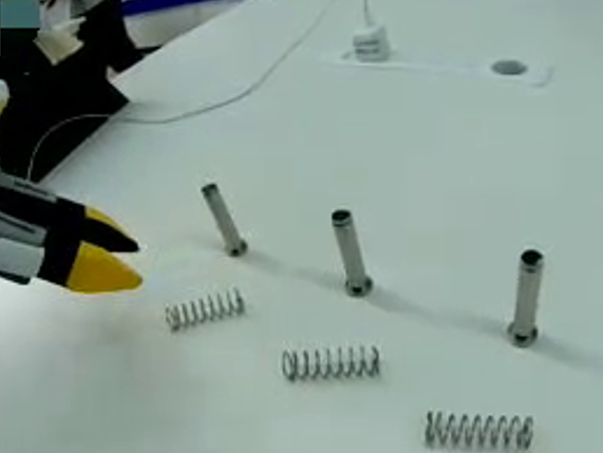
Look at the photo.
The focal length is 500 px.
(1) Relative to the camera, is the point at x=566, y=248 farther off than the point at x=335, y=409? True or false?
Solution: true
(2) Range to the point at x=92, y=134?
Solution: 0.646 m
(3) What's the distance from my viewpoint to the point at x=452, y=290?
Solution: 0.278 m
(4) Estimate the distance from the camera to the point at x=57, y=59.
Solution: 1.073 m
(5) Estimate the distance from the camera to the point at x=361, y=267.
Solution: 0.285 m
